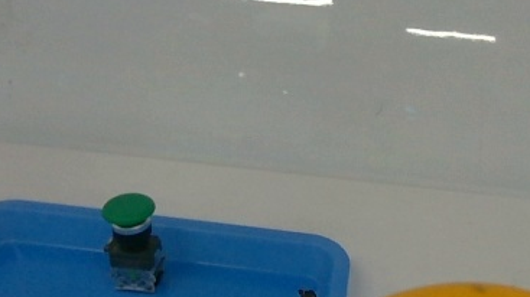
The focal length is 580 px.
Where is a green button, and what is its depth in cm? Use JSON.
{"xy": [129, 209], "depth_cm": 43.3}
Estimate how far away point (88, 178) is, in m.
0.603
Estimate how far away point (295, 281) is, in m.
0.491
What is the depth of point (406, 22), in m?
0.614
